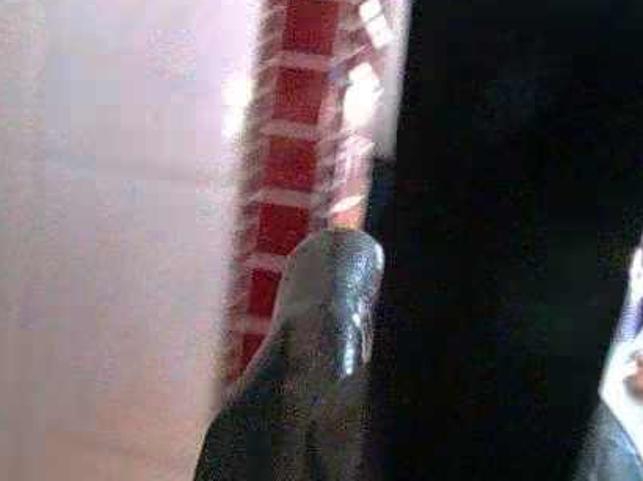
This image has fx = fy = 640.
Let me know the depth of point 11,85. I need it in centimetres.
52.5
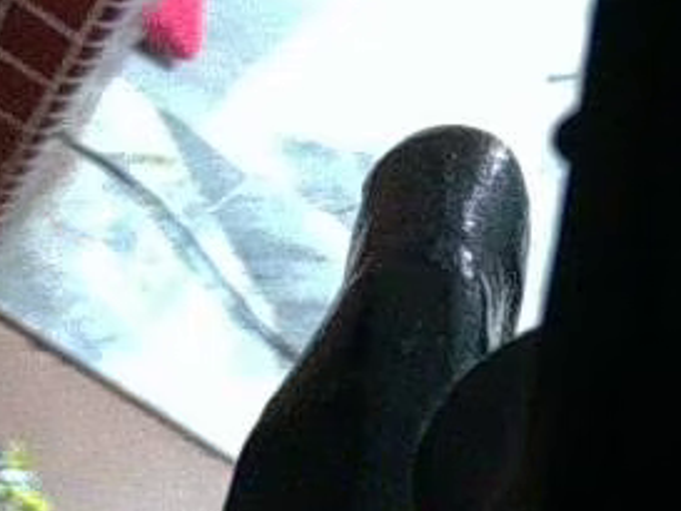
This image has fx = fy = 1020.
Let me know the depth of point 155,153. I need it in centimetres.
104.6
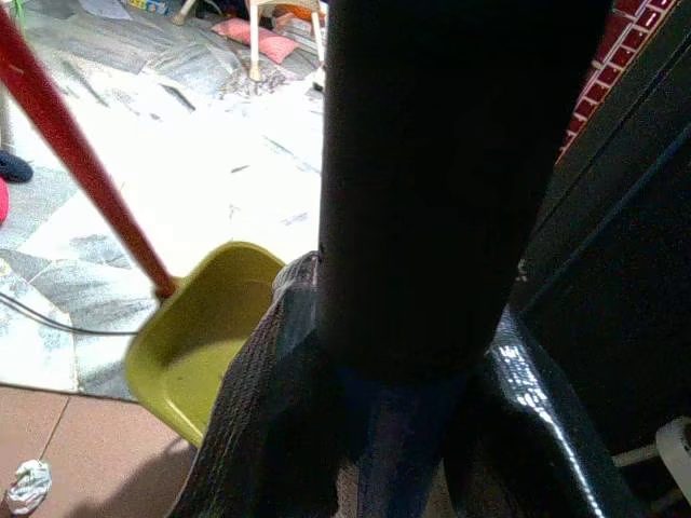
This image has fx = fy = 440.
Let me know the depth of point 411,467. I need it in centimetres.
6.9
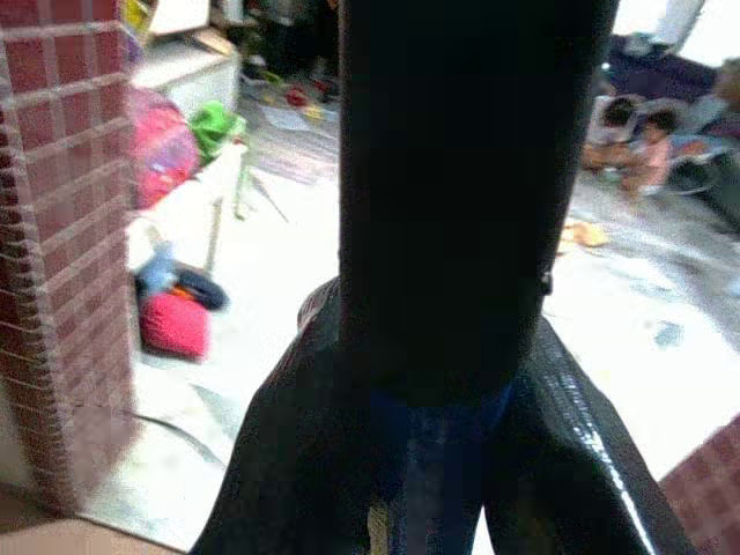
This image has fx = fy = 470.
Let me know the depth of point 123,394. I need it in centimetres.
78.6
